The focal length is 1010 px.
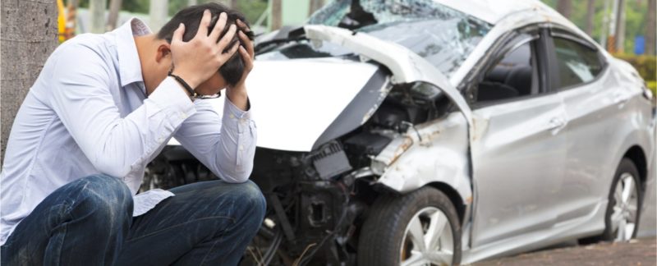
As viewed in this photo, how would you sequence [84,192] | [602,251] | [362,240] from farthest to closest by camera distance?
[602,251], [362,240], [84,192]

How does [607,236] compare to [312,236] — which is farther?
[607,236]

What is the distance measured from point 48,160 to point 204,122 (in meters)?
0.67

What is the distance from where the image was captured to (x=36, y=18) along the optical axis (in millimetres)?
4027

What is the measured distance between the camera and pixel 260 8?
238 ft

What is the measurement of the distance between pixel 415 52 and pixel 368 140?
101 cm

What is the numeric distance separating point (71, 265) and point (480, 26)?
340cm

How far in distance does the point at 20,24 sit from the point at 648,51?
104ft

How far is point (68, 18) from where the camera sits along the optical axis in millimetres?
25797

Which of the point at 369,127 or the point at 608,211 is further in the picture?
the point at 608,211

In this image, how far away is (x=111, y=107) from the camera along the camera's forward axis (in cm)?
314

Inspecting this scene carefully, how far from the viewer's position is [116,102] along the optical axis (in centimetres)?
331

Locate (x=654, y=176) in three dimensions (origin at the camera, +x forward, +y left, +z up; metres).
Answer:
(7.32, -2.37, -0.32)

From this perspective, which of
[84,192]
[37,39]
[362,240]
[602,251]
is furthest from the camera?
[602,251]

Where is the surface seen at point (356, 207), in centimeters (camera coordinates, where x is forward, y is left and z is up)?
(491, -14, -36)

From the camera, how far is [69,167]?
10.7 ft

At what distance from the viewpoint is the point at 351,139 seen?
4.96 m

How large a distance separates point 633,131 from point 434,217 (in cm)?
228

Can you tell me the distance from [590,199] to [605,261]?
708 mm

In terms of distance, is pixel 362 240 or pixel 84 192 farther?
pixel 362 240

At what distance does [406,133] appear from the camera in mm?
5016

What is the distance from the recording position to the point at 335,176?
187 inches

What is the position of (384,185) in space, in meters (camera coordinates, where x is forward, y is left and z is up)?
(4.79, -0.27, -0.25)
